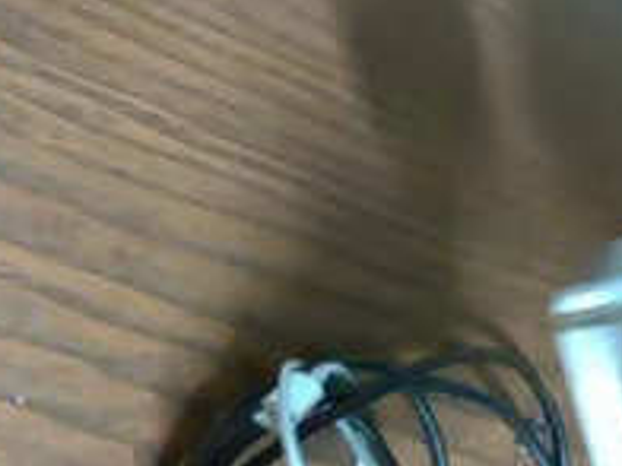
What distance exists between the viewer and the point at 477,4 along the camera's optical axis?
0.33 metres

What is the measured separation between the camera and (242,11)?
269 mm

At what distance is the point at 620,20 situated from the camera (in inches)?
14.69

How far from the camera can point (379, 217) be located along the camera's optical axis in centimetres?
30.9

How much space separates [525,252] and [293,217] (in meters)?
0.10

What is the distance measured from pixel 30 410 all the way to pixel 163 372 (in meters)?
0.04

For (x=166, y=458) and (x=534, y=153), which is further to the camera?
(x=534, y=153)

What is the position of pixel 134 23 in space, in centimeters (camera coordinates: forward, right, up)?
(24.9, -4.4, 5.1)

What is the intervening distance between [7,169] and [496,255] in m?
0.17

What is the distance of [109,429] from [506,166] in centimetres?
15.8

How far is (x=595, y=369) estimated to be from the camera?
0.18 m

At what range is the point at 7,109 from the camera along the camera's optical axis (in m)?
0.23

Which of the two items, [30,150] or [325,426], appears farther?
[325,426]

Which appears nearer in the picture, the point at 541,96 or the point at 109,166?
the point at 109,166

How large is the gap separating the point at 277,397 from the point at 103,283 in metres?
0.06

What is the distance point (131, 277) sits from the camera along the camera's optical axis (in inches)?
10.14

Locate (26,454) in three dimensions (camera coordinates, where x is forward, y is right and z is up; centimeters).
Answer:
(24.5, -6.9, -5.3)

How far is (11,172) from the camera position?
0.766ft

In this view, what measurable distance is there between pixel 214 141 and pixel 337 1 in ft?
0.19

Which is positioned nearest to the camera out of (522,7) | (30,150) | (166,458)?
(30,150)

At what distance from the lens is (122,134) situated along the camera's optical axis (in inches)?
9.87

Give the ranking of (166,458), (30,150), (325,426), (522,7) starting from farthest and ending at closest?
(522,7)
(325,426)
(166,458)
(30,150)

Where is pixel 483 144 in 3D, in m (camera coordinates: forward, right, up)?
(0.334, 0.054, 0.029)
